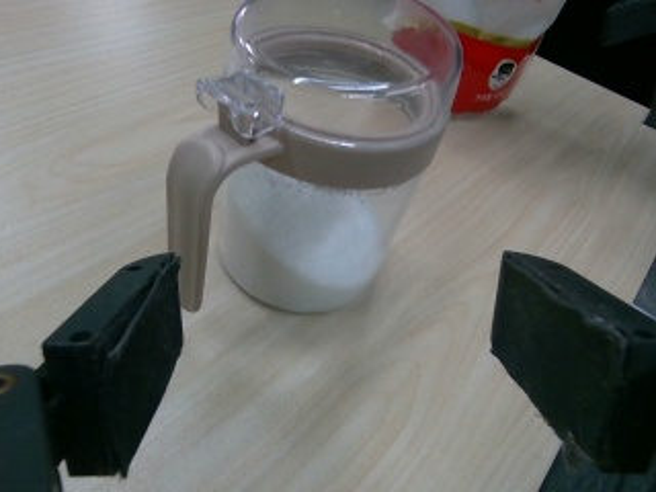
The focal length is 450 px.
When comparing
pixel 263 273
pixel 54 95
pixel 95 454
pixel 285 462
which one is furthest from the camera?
pixel 54 95

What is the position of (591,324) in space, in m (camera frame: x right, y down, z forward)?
(0.041, 0.012, 0.072)

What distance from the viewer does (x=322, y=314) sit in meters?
0.200

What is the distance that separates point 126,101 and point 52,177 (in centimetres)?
8.1

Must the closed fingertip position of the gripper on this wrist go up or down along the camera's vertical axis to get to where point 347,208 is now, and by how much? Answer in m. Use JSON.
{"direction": "up", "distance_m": 0.020}

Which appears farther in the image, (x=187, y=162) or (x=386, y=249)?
(x=386, y=249)

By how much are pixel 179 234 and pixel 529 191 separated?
23.9 centimetres

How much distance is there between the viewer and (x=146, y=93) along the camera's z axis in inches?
11.30

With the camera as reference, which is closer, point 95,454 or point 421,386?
point 95,454

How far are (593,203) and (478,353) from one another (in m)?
0.162

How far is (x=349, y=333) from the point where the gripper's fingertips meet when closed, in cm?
8.8

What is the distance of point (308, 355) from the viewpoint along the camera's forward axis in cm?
18.5

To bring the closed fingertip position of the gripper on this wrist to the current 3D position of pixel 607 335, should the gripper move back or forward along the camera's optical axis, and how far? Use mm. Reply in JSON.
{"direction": "back", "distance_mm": 45}

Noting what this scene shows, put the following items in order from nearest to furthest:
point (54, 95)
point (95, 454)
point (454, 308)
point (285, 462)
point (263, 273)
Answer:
1. point (95, 454)
2. point (285, 462)
3. point (263, 273)
4. point (454, 308)
5. point (54, 95)

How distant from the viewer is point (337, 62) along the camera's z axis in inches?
6.81

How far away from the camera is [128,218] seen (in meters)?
0.214

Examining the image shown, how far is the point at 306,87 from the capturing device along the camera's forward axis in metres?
0.137

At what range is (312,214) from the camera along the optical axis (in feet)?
0.505

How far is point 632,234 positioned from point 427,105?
0.208 metres

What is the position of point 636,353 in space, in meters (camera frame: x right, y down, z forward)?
(0.044, 0.015, 0.065)

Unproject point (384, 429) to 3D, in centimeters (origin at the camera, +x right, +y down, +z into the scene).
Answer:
(2.1, 7.0, 17.1)

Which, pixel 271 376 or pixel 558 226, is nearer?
pixel 271 376

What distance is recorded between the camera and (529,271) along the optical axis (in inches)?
3.43

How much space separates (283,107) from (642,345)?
10.4 centimetres

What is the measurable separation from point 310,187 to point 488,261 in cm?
13.9

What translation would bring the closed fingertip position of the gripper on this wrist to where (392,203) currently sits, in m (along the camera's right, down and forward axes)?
(0.019, -0.022, 0.045)

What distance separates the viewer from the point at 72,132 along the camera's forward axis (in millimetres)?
248
